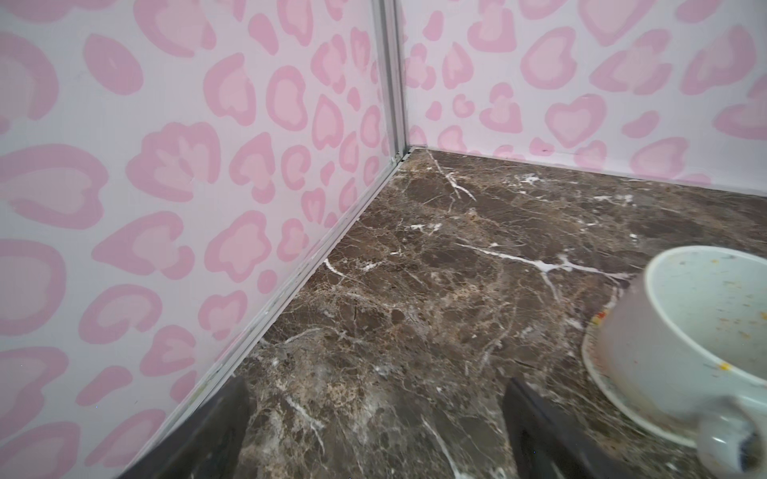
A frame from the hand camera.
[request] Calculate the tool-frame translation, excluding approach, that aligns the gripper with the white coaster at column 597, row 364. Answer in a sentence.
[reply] It's 7.7 in to the right and 4.2 in down.
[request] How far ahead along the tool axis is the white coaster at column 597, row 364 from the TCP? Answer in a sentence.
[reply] That'd be 3.8 in.
